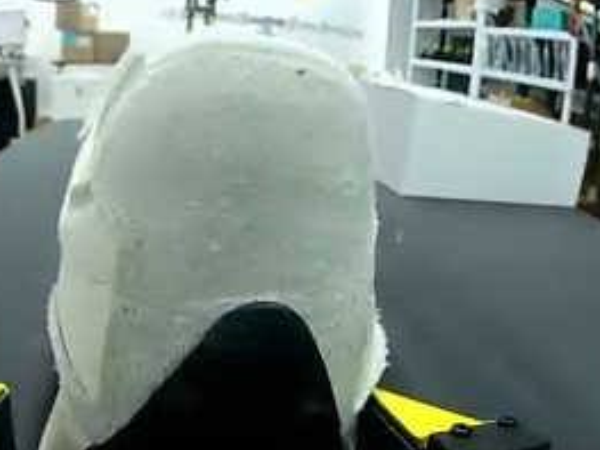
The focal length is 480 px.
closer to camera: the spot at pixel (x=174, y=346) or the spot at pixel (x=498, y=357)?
the spot at pixel (x=174, y=346)
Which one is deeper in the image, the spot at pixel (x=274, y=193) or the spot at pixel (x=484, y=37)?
the spot at pixel (x=484, y=37)
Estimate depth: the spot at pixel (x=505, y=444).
0.076 m
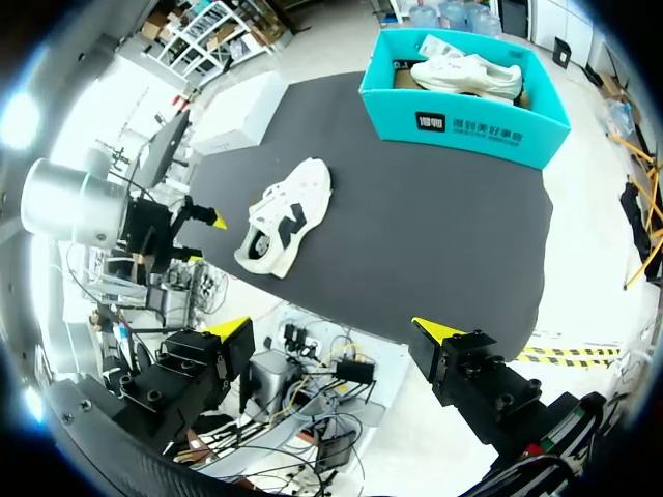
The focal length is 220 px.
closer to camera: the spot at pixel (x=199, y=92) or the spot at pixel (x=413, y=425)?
the spot at pixel (x=413, y=425)
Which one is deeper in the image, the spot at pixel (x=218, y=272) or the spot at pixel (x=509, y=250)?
the spot at pixel (x=218, y=272)
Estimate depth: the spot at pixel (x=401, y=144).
0.441 m
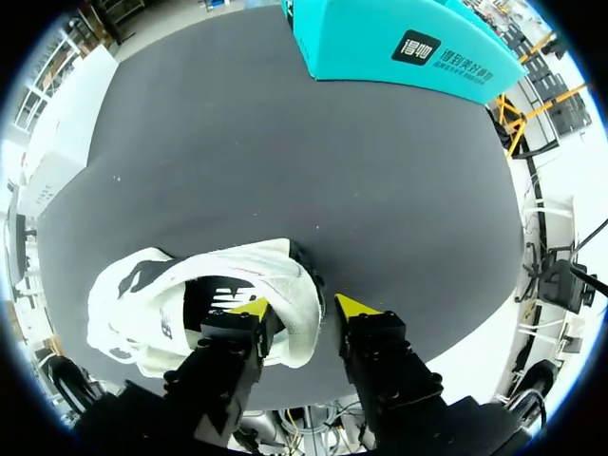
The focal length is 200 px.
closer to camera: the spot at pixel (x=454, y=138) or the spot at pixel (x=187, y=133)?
the spot at pixel (x=187, y=133)
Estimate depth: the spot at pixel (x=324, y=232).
0.201 m
